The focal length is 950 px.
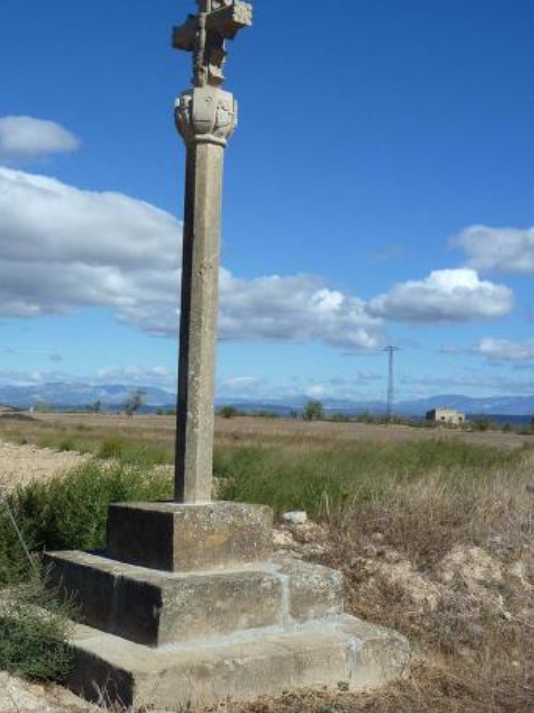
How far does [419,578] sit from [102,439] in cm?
2568

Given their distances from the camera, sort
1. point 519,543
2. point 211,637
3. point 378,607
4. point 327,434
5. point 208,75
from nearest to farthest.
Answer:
point 211,637
point 208,75
point 378,607
point 519,543
point 327,434

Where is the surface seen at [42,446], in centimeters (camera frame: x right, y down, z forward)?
(-709, 287, 2972)

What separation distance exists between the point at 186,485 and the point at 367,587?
2697mm

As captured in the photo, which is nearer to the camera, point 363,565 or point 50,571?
point 50,571

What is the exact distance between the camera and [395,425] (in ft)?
250

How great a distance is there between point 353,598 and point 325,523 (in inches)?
77.7

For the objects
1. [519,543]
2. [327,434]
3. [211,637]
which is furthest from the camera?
[327,434]

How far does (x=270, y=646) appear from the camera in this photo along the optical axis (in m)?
5.56

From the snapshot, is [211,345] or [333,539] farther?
[333,539]

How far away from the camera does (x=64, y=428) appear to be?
4905 cm

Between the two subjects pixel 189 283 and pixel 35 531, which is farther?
pixel 35 531

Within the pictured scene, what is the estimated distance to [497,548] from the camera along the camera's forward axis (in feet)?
30.7

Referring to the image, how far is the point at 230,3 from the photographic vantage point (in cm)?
636

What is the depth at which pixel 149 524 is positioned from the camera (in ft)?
19.7

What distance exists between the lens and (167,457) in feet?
70.7

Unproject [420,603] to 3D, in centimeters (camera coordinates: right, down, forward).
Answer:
(130, 209, 804)

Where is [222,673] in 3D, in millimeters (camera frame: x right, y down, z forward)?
(-244, 1737, 5165)

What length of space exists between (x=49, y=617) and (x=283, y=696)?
4.73ft

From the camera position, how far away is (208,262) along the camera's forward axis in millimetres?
6362

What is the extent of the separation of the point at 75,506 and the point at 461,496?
14.4ft

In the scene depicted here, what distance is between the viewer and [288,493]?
429 inches

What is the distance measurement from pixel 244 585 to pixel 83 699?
3.75 feet
